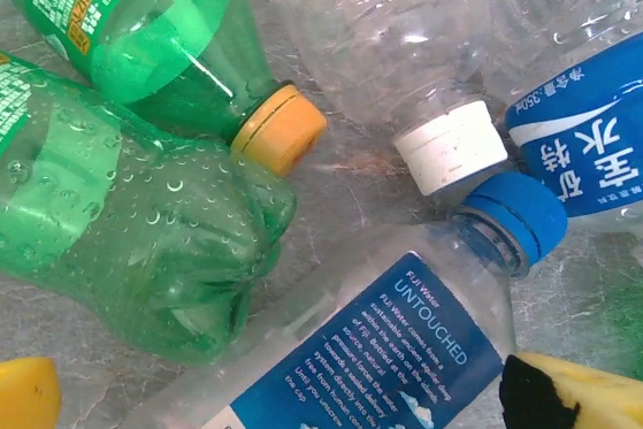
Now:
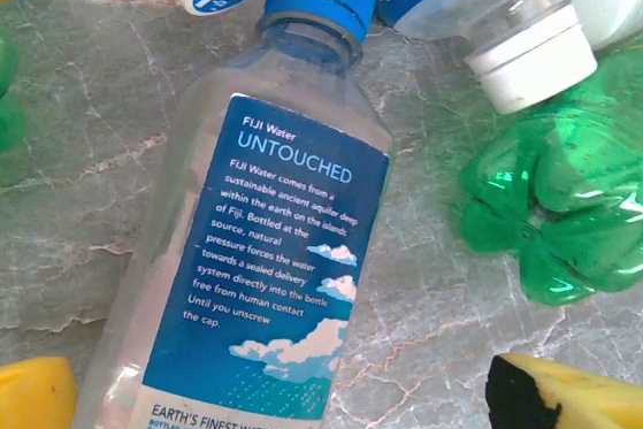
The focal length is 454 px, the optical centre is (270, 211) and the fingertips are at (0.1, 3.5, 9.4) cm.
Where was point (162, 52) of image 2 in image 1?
[373, 212]
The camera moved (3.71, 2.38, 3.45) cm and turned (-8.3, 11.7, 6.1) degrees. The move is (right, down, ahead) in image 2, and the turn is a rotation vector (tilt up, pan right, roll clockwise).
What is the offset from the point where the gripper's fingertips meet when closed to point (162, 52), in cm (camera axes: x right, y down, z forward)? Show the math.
In image 1: (373, 212)
Lens distortion: small
Without the rotation = (373, 212) rotated by (8.3, -11.7, -6.1) degrees = (275, 141)
Parallax in x = 275 - 162 = 113 px
Pixels from centre = 275 - 270 = 5 px
Depth = (focal length * move right - pixels from centre * move ahead) / parallax = (454 * 3.71 - 5 * 3.45) / 113 = (1684.34 - 17.25) / 113 = 1667.09 / 113 = 14.8 cm
Right of the camera = (x - centre x) * depth / focal length = (162 - 270) * 14.8 / 454 = -3.5 cm
Down from the camera = (y - centre y) * depth / focal length = (52 - 211) * 14.8 / 454 = -5.2 cm
Offset = (right, down, depth) - fingertips = (-3.5, -5.2, 14.8) - (0.1, 3.5, 9.4) = (-3.6, -8.7, 5.4) cm
Between the fingers? no
